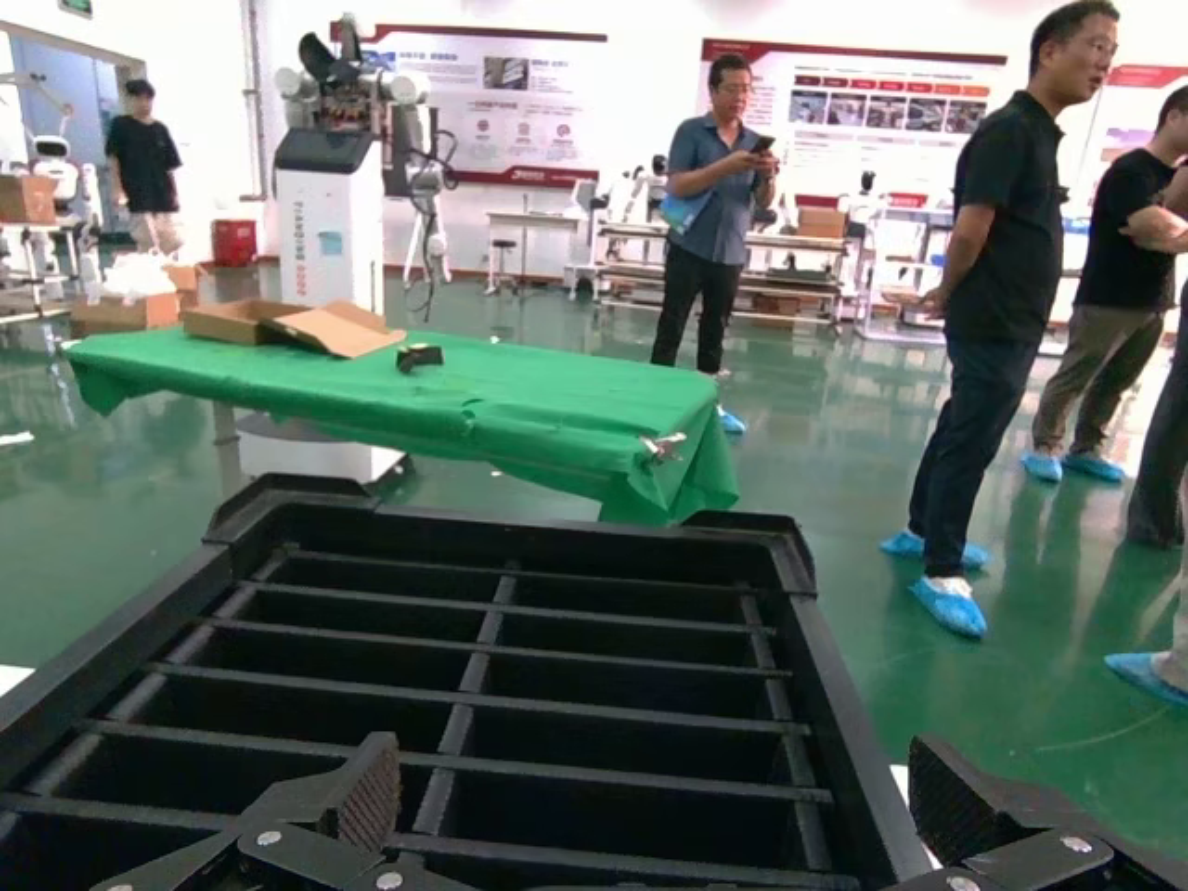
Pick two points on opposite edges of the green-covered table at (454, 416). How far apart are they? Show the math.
Actual size ≈ 133.5 cm
Edge pixels: (70, 360), (729, 457)
Size in pixels = √((729 − 70)² + (457 − 360)²) = 666 px
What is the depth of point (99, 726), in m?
0.288
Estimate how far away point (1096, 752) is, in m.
1.575
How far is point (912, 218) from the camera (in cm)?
601.9
